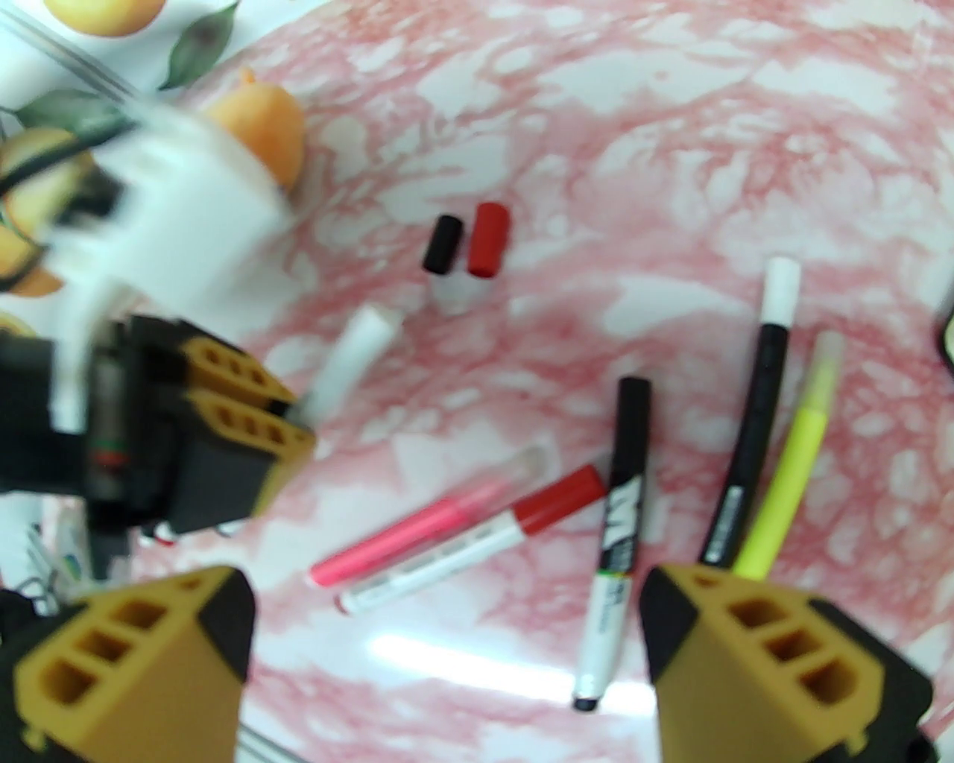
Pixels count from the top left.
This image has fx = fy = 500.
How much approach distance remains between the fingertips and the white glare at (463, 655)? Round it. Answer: 0.06m.
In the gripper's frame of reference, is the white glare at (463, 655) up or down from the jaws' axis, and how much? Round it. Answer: 0.13m down.
